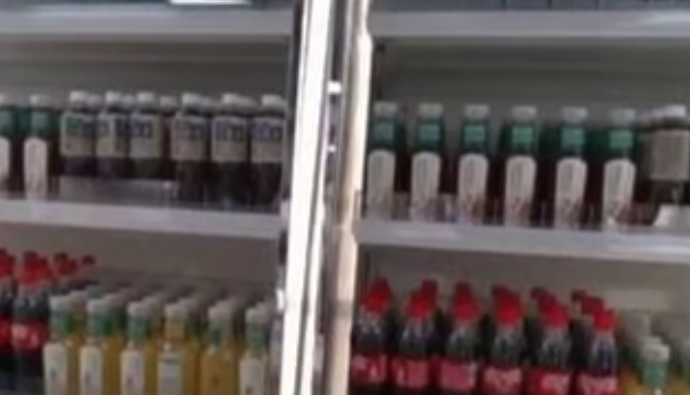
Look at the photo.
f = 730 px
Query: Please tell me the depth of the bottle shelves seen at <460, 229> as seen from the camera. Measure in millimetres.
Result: The depth is 1156 mm.
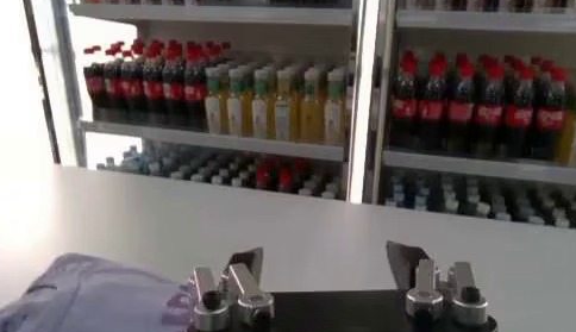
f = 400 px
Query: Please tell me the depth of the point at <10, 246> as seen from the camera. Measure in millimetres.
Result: The depth is 471 mm.
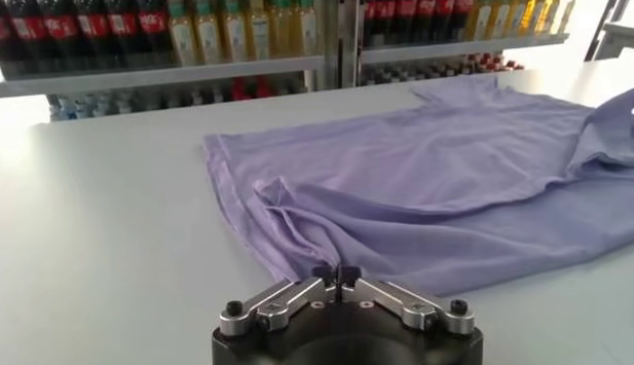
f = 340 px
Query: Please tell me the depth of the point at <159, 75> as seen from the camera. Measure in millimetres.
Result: The depth is 944 mm.
